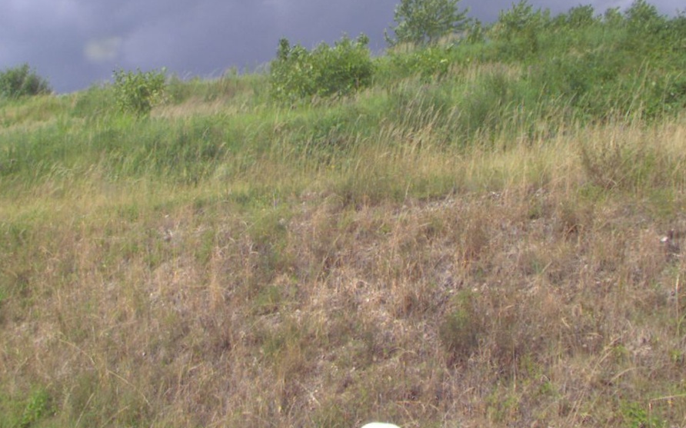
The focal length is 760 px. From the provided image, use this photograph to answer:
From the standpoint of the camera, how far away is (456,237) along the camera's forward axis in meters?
6.86

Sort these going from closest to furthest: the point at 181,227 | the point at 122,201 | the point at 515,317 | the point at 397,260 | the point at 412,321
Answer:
1. the point at 515,317
2. the point at 412,321
3. the point at 397,260
4. the point at 181,227
5. the point at 122,201

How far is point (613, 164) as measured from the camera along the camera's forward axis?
7.42m

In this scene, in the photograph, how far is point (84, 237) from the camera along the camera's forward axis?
9013 mm

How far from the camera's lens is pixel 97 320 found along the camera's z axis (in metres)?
7.48

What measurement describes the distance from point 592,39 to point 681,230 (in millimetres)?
15921

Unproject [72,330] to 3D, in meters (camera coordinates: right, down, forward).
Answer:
(-2.71, 1.12, 7.37)

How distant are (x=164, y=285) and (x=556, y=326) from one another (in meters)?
3.96

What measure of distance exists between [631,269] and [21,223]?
7577 millimetres

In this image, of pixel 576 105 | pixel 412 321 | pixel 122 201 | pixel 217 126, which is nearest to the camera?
pixel 412 321

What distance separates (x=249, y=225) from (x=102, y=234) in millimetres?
2143

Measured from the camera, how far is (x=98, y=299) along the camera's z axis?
779cm

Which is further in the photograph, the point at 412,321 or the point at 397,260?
the point at 397,260

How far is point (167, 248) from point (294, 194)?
5.62ft

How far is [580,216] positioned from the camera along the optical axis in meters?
6.55

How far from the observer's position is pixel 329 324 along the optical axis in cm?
642

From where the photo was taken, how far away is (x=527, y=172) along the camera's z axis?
8.03m

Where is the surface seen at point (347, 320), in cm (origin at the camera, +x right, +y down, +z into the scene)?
(2, 85, 632)

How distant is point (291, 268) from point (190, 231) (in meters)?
1.78

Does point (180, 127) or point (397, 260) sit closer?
point (397, 260)

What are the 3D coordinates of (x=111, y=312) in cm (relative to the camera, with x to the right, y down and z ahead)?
(-233, 95, 745)

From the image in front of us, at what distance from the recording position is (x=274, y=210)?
27.4ft

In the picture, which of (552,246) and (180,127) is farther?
(180,127)
